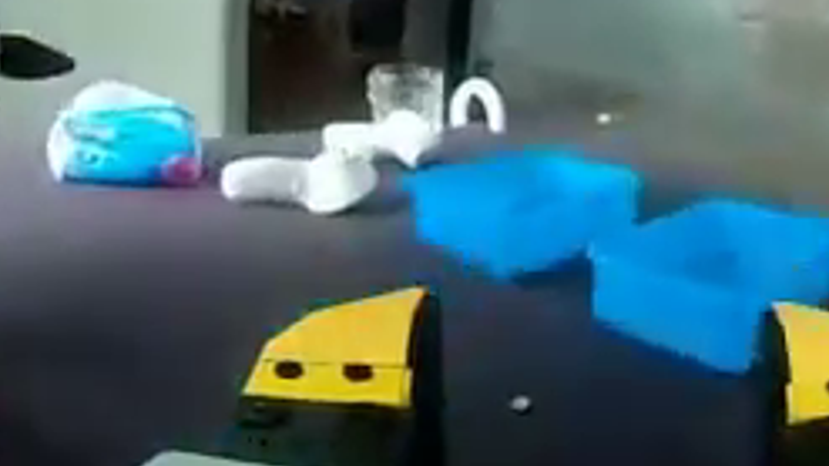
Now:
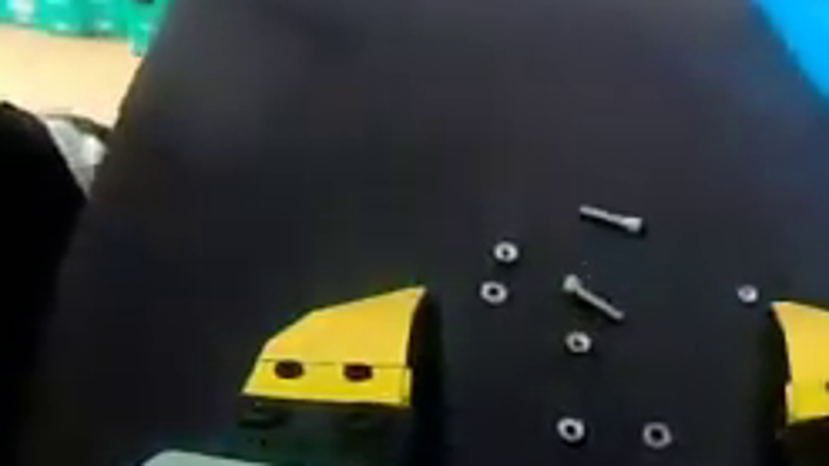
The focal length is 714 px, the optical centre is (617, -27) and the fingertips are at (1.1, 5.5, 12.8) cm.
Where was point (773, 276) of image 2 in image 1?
[533, 388]
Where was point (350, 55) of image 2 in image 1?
[130, 367]
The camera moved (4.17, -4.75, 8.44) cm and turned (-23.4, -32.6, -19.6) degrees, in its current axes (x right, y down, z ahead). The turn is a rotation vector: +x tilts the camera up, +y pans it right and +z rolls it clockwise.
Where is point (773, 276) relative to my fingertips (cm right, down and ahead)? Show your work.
Same point in image 1: (533, 388)
Lens distortion: too large to triangulate
Depth by eye ≈ 27.6 cm
Right of the camera ≈ 6.6 cm
Down from the camera ≈ 12.8 cm
Offset = (right, down, depth) - fingertips = (6.6, 12.8, 27.6) - (1.1, 5.5, 12.8) = (5.5, 7.3, 14.8) cm
Would closing now pinch that exact spot? no
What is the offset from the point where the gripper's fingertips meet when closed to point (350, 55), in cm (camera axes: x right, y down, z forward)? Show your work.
Same point in image 1: (130, 367)
Lens distortion: too large to triangulate
Depth by eye ≈ 32.2 cm
Right of the camera ≈ -12.7 cm
Down from the camera ≈ 3.9 cm
Offset = (right, down, depth) - fingertips = (-12.7, 3.9, 32.2) - (1.1, 5.5, 12.8) = (-13.8, -1.6, 19.4) cm
Would closing now pinch that exact spot? no
